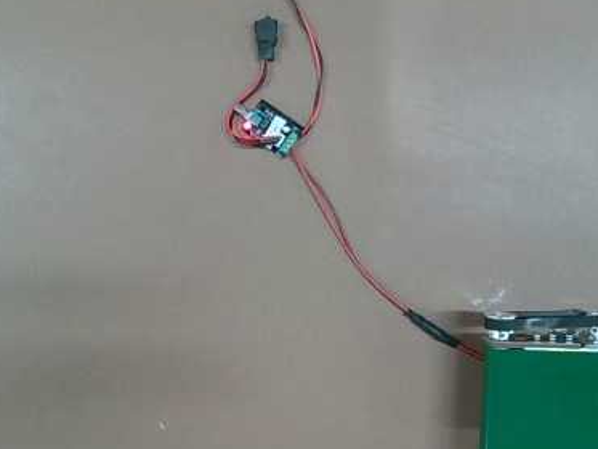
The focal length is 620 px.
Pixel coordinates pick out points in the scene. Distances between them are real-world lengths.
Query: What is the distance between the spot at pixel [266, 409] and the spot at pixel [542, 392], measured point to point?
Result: From the spot at pixel [266, 409] to the spot at pixel [542, 392] it is 10.2 in.
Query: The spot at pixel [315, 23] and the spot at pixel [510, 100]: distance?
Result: distance from the spot at pixel [315, 23] to the spot at pixel [510, 100] is roughly 7.9 in
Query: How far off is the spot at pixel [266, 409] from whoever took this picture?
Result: Along the camera's viewing axis, the spot at pixel [266, 409] is 23.9 in out.
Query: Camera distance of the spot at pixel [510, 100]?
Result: From the viewpoint of this photo, the spot at pixel [510, 100] is 23.4 in away.
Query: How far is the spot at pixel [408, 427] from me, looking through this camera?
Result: The spot at pixel [408, 427] is at a depth of 24.0 in.
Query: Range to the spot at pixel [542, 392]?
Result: The camera's distance to the spot at pixel [542, 392] comes out to 21.1 in.
